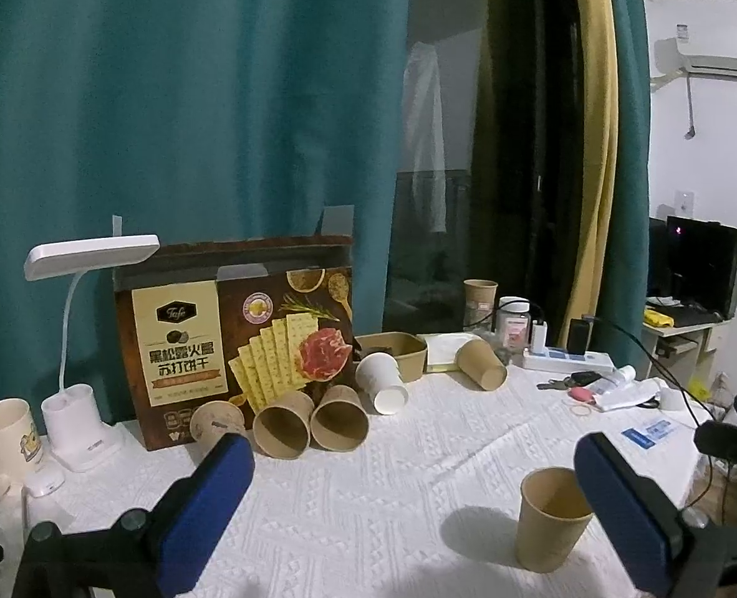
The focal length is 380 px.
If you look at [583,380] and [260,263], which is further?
[583,380]

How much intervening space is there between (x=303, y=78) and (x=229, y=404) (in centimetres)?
50.8

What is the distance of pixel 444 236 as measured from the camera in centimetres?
152.7

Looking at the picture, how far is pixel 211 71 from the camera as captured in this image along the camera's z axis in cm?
47.1

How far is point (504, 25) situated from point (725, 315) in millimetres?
1644

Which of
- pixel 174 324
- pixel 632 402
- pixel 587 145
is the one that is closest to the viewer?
pixel 174 324

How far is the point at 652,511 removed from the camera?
0.057m

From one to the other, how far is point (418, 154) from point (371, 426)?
1.333m

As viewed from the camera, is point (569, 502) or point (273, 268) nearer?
point (569, 502)

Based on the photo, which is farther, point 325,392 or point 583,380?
point 583,380

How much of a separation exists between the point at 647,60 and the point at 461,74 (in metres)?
0.866

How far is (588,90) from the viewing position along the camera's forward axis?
36.84 inches

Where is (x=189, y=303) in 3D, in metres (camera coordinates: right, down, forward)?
(-0.222, 0.003, 0.438)

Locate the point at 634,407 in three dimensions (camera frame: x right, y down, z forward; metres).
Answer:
(0.457, 0.184, 0.527)

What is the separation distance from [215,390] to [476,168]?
1265 mm

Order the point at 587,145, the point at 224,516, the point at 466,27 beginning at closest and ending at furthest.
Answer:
1. the point at 224,516
2. the point at 587,145
3. the point at 466,27

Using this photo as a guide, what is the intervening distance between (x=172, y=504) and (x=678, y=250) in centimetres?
214.3

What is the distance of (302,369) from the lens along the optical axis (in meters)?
0.543

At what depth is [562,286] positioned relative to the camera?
3.744 feet

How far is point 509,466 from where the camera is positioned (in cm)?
42.7

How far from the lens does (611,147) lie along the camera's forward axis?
37.58 inches

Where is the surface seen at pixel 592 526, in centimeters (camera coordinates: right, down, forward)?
(23.3, 24.1, 30.2)

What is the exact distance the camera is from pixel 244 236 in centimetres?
60.0
